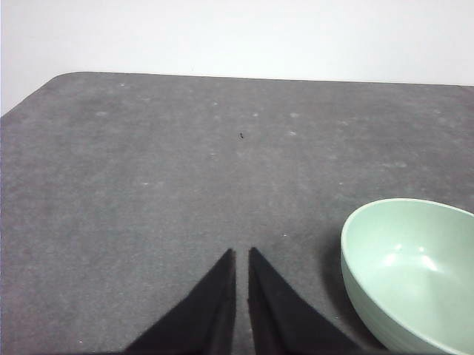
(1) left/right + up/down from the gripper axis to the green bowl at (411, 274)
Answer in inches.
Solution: The gripper should go 5.3 in right and 3.8 in down.
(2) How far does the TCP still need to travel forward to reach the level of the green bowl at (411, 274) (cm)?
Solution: About 12.2 cm along the axis.
